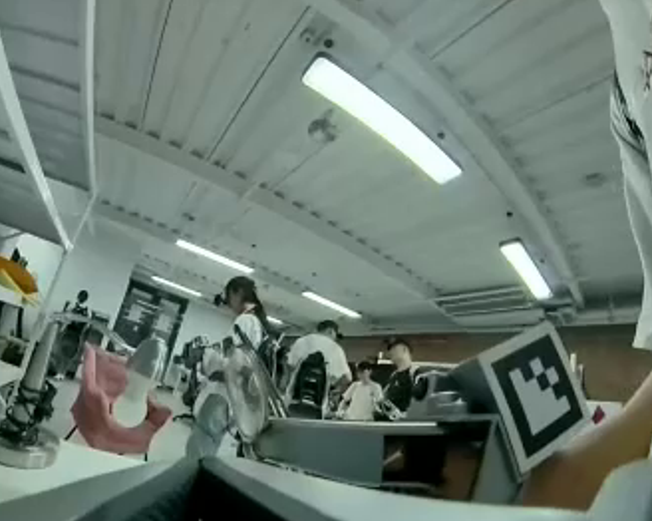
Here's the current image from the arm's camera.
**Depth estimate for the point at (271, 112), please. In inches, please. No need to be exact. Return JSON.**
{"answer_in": 90}

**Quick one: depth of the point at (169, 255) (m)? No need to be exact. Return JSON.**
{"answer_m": 3.96}

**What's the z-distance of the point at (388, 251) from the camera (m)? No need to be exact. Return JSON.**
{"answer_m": 4.04}

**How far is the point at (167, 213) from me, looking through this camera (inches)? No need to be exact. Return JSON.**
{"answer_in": 151}

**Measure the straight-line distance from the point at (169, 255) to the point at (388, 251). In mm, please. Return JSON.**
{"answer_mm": 3007}

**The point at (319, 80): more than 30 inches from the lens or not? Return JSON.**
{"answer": true}

